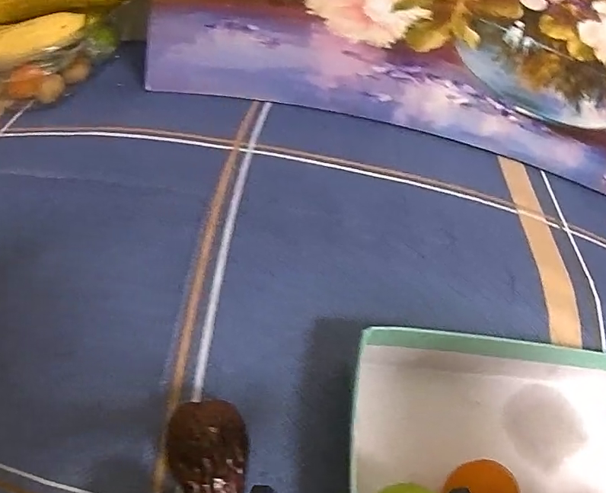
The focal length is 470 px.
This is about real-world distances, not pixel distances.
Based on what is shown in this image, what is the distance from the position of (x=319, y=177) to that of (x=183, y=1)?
0.176 metres

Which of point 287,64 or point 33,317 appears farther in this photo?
point 287,64

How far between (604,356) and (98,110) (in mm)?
382

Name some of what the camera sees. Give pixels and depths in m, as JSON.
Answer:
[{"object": "tablecloth", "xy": [43, 296], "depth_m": 0.220}, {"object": "white tray", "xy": [539, 364], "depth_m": 0.220}]

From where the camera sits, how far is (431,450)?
195 millimetres

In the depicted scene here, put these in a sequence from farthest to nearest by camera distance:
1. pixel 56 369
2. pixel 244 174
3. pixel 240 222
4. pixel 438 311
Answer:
pixel 244 174
pixel 240 222
pixel 438 311
pixel 56 369

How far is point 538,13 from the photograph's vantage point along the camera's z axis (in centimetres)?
29.5

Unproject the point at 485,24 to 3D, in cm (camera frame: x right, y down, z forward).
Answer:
(12.7, -17.7, 30.9)

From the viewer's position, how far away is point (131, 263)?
0.240 meters

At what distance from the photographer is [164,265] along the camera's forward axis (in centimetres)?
24.1

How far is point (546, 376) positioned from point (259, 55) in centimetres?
29.6

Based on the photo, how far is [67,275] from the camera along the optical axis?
22.9cm

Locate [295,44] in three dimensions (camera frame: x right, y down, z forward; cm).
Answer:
(-0.9, -15.5, 33.2)

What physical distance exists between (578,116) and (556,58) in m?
0.057

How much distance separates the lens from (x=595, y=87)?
1.055 feet

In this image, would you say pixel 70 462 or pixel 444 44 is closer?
pixel 70 462

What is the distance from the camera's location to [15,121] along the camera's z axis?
0.317 meters

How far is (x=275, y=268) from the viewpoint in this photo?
24.9cm
